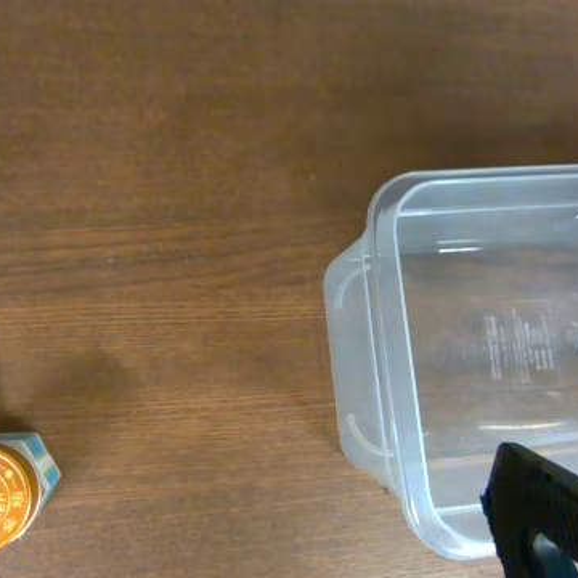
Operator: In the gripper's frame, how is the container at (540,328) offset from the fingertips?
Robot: 17.0 centimetres to the right; 7.7 centimetres down; 18.5 centimetres forward
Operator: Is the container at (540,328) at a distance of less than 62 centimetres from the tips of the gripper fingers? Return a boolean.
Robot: True
